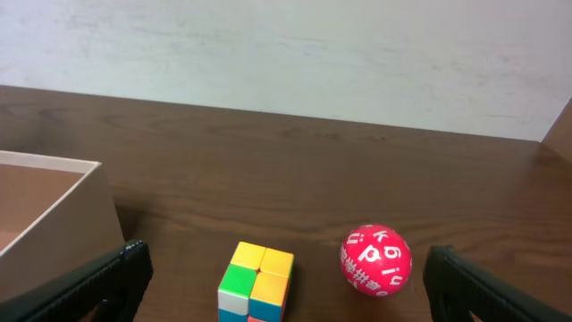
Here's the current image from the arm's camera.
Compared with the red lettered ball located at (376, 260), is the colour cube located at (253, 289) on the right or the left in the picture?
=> left
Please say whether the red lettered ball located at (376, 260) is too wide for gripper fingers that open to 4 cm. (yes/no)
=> yes
